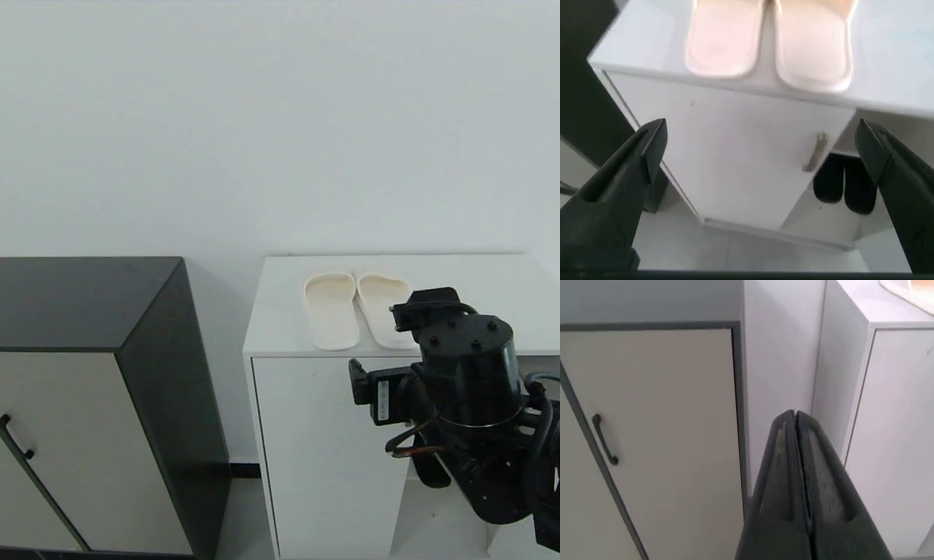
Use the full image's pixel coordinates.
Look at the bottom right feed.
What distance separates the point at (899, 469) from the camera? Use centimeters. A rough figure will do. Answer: 55cm
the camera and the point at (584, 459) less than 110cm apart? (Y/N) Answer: Y
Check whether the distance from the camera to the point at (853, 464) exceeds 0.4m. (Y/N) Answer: Y
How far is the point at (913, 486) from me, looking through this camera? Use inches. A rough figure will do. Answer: 23in
